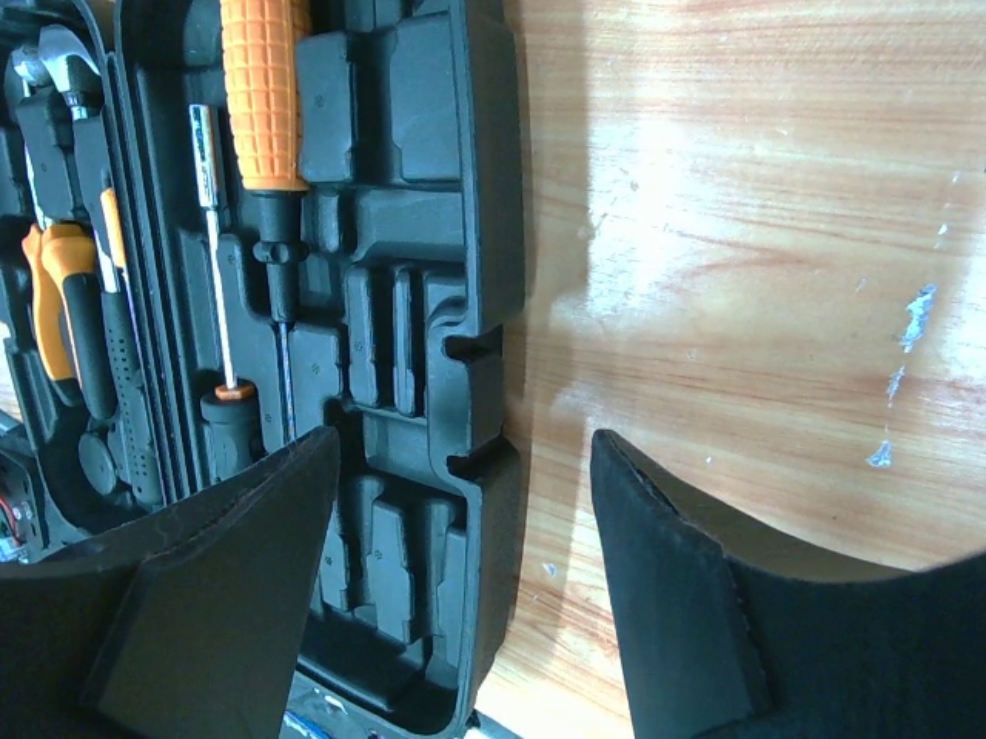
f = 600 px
Question: How far left or right of the fingertips is the screwdriver at (262, 31)?
Answer: 5.7 cm to the left.

Question: How far is the screwdriver at (262, 31) from where the picture was taken?
Answer: 16.6 cm.

